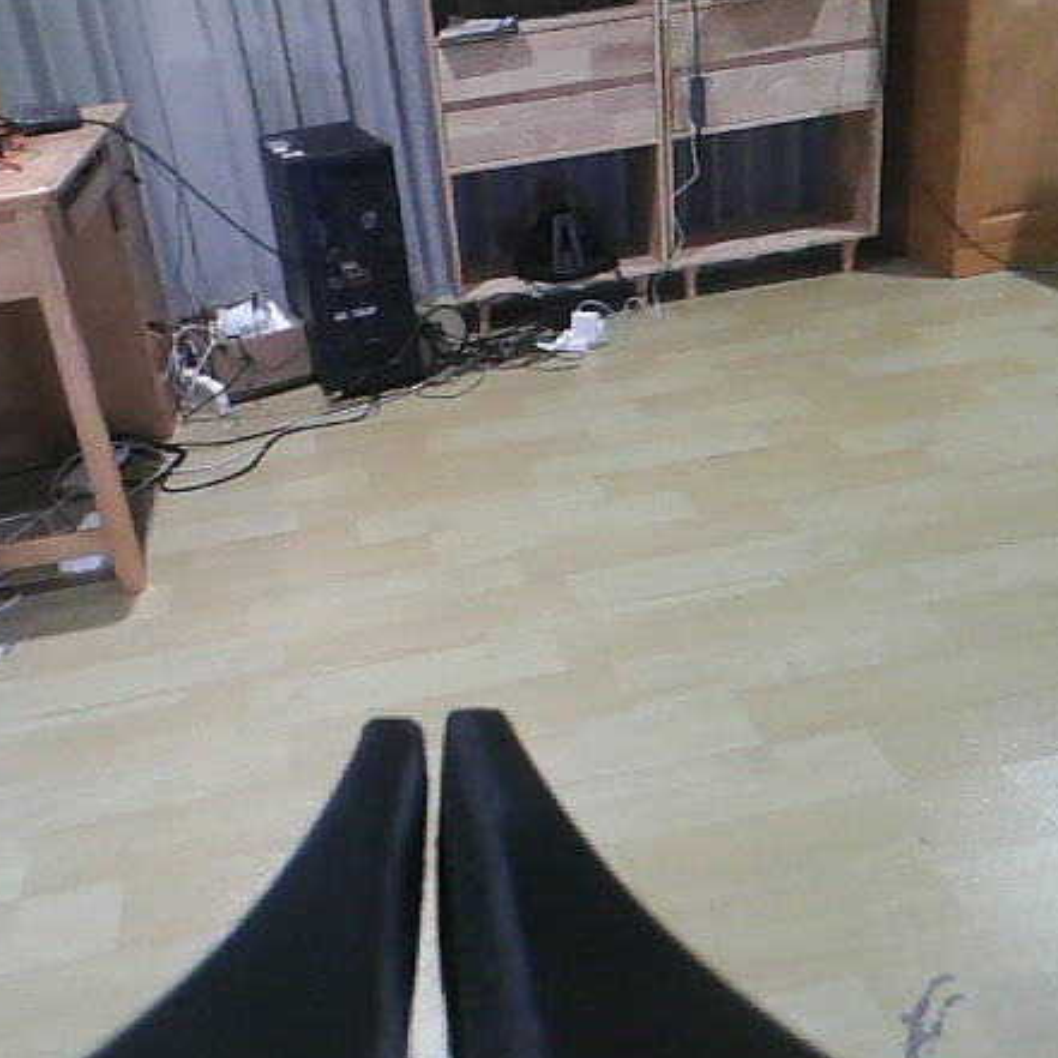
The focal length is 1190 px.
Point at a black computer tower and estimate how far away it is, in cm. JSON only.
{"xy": [329, 176], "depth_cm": 270.0}
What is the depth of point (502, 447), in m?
2.543
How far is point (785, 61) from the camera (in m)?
3.043
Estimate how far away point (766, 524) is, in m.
2.083
